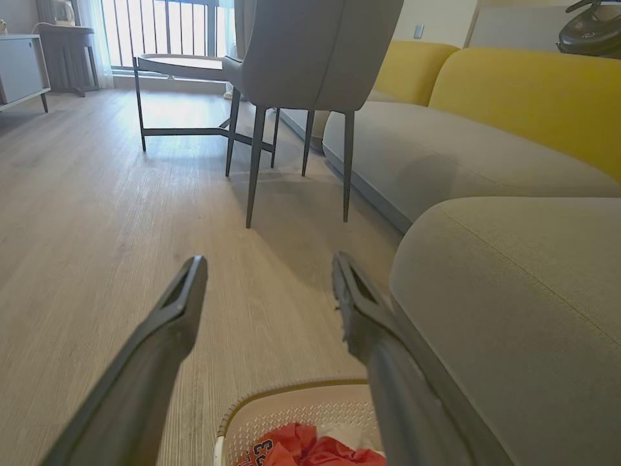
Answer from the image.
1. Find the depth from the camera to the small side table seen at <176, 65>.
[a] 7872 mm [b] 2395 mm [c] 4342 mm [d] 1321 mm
d
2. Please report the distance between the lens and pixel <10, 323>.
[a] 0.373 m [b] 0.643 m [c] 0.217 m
b
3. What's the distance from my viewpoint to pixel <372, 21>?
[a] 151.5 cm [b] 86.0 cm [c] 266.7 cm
b
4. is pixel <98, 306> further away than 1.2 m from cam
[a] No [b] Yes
a
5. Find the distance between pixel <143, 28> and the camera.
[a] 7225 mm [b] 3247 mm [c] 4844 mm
b
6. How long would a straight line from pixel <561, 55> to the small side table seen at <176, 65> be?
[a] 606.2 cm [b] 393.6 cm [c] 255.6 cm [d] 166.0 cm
d
